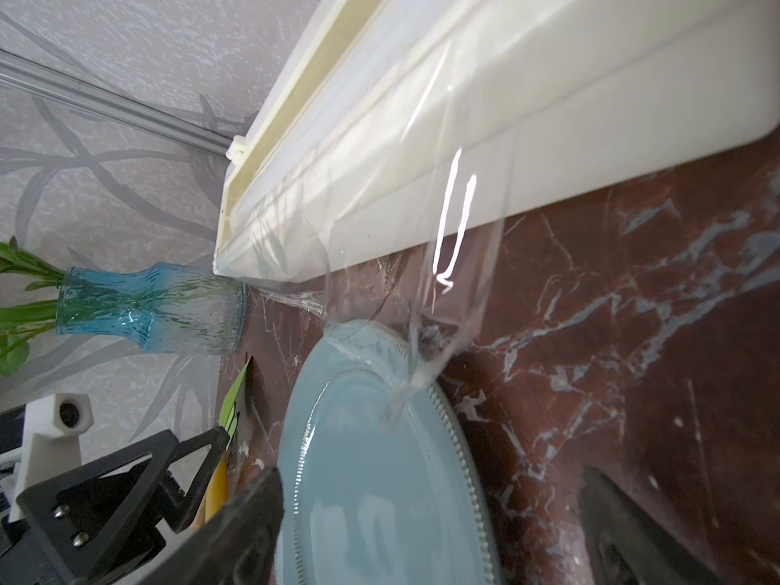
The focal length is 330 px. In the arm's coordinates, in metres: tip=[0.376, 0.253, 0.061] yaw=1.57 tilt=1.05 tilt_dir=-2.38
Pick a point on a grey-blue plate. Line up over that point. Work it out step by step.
Grey-blue plate: pixel (384, 499)
Where the gripper would land: (534, 453)
Gap right in the picture ≈ -0.086 m
Gap up in the picture ≈ -0.035 m
Picture right, in the arm's axes = (cos(yaw), sin(yaw)) = (cos(1.57), sin(1.57)) = (0.001, 1.000)
Picture up, in the arm's axes = (-sin(yaw), cos(yaw)) = (-1.000, 0.001)
Move = gap right · picture right + gap up · picture up = -0.086 · (0.001, 1.000) + (-0.035) · (-1.000, 0.001) = (0.035, -0.086) m
Goal = tip + move = (0.376, 0.253) + (0.035, -0.086) = (0.411, 0.167) m
Distance to move = √(0.035² + (-0.086)²) = 0.093 m
Lined up already (within 0.02 m)? 0.093 ≥ 0.02, so no
